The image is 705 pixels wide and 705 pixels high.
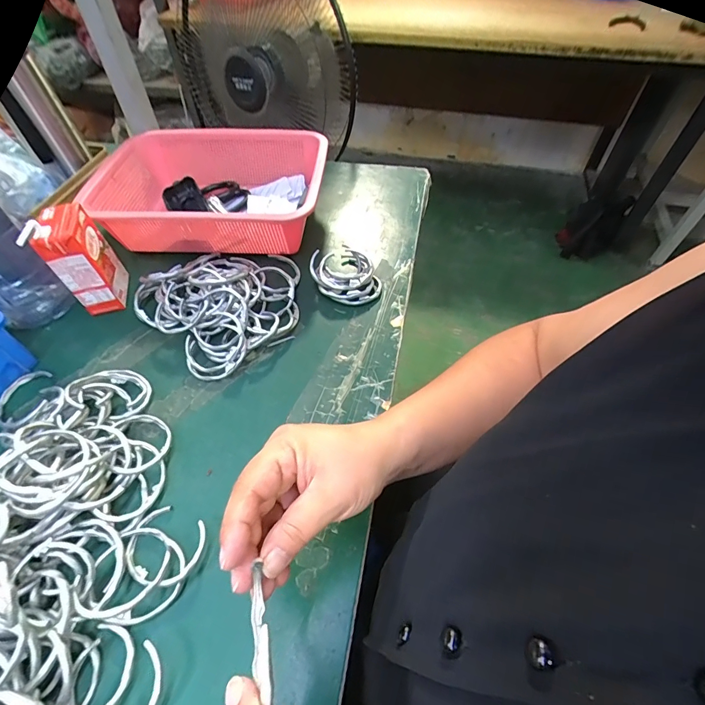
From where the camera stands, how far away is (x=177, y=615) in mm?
281

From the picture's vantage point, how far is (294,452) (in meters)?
0.229

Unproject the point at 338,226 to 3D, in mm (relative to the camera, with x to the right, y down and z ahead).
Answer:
(-21, -183, 561)

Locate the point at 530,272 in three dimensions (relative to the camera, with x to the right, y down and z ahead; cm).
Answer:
(73.9, -33.2, 159.3)

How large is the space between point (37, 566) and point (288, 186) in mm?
511

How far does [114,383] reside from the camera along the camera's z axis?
396mm

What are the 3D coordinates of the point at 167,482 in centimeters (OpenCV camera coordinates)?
(-16.4, 11.5, 34.0)

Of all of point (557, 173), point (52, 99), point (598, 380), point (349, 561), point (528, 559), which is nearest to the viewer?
point (528, 559)

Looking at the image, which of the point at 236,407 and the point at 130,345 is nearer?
the point at 236,407

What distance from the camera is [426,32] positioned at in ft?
3.431

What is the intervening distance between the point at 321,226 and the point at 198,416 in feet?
1.068

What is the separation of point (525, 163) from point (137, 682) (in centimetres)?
224.8

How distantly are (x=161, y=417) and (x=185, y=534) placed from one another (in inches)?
4.71

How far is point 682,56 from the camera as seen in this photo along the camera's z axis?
109.3cm

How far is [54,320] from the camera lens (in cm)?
45.9

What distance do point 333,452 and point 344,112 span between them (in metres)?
0.641

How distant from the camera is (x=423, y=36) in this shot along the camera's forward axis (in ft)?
3.359

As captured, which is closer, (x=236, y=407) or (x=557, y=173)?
(x=236, y=407)

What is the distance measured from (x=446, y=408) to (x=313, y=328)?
20.9 cm

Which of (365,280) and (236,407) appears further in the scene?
(365,280)

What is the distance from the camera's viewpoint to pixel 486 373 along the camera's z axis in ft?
1.051

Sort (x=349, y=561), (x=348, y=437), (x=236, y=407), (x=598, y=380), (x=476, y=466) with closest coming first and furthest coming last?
(x=598, y=380), (x=476, y=466), (x=348, y=437), (x=349, y=561), (x=236, y=407)

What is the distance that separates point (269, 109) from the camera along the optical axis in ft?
2.253
